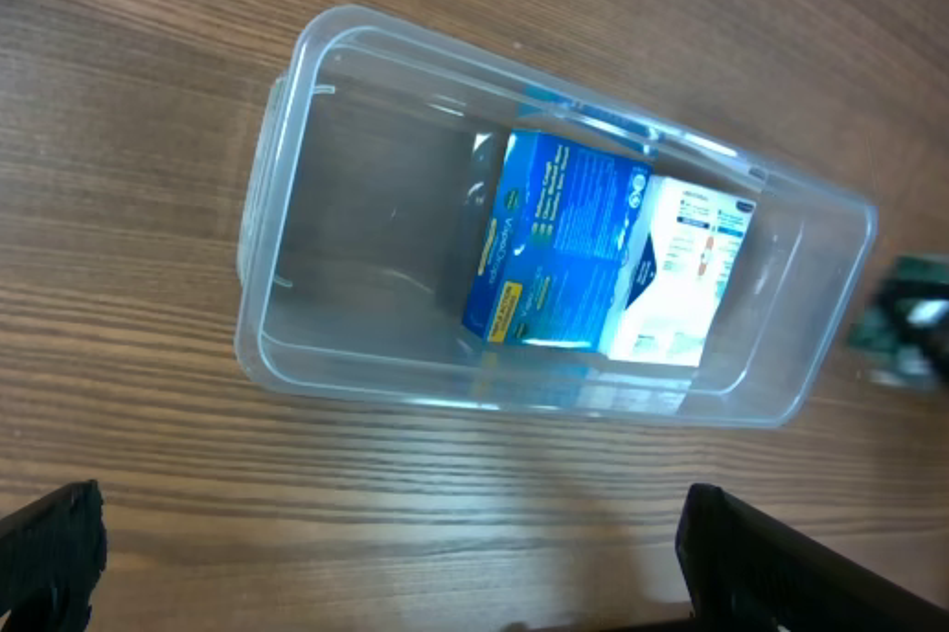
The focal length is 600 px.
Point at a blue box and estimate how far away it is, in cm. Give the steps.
Position in the image: (550, 285)
Edges: (535, 344), (586, 146)
Size in the image = sqrt((586 - 535)^2 + (344 - 146)^2) = 204 px
True size ≈ 10.7 cm
Depth = focal length * true size / size in the image = 600 * 10.7 / 204 = 31.5 cm
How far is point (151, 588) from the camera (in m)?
0.33
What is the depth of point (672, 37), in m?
0.34
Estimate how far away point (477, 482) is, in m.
0.39
